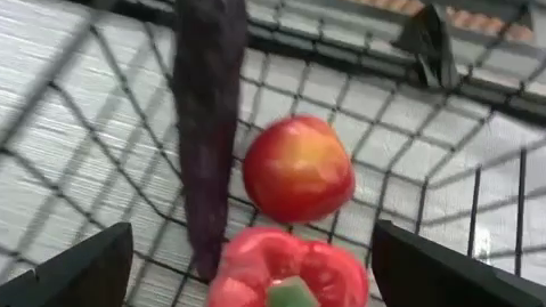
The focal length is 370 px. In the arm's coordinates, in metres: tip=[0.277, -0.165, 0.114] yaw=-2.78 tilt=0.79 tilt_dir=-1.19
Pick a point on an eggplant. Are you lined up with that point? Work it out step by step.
Eggplant: pixel (205, 103)
Spot straight below the gripper: (253, 271)
Offset right in the picture ≈ -0.020 m
Offset up in the picture ≈ 0.082 m
Picture right, in the arm's axes = (cos(yaw), sin(yaw)) = (cos(-2.78), sin(-2.78)) = (-0.935, -0.354)
Picture up, in the arm's axes = (-sin(yaw), cos(yaw)) = (0.354, -0.935)
Move = offset right * picture right + offset up * picture up = -0.020 * (-0.935, -0.354) + 0.082 * (0.354, -0.935) = (0.048, -0.070) m
Goal = tip + move = (0.277, -0.165) + (0.048, -0.070) = (0.325, -0.235) m
Length of the move = sqrt(0.048^2 + (-0.070)^2) = 0.085 m
Lined up (within 0.02 m)? 0.085 >= 0.02, so no
